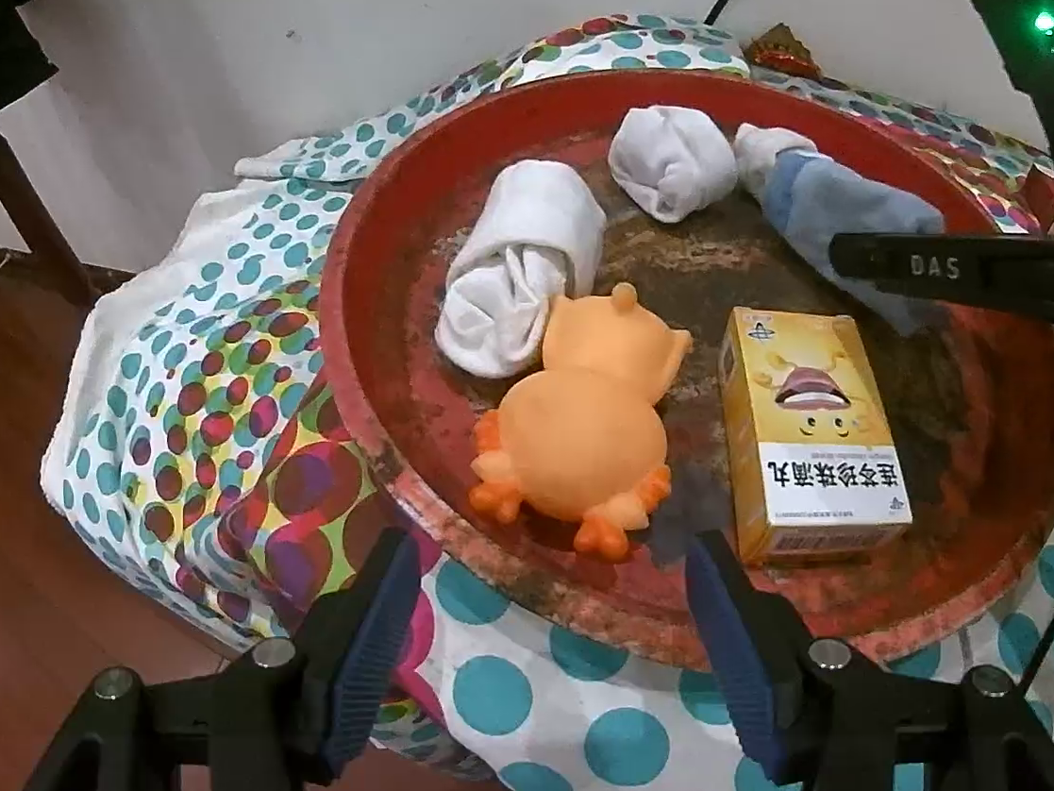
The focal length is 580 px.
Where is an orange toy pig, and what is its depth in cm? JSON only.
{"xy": [573, 445], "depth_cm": 15.4}
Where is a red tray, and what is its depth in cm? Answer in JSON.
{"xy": [977, 394], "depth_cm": 21.1}
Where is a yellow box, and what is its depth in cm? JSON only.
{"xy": [814, 466], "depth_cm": 16.0}
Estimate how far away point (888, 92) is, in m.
0.40
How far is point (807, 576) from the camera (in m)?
0.17
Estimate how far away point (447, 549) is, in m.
0.14
